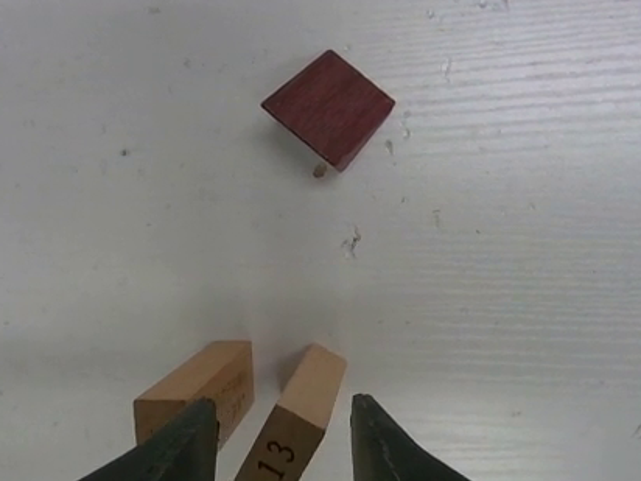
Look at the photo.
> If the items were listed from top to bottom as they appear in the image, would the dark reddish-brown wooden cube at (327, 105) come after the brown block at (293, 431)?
No
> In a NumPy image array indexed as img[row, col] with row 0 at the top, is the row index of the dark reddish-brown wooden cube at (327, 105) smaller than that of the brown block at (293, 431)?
Yes
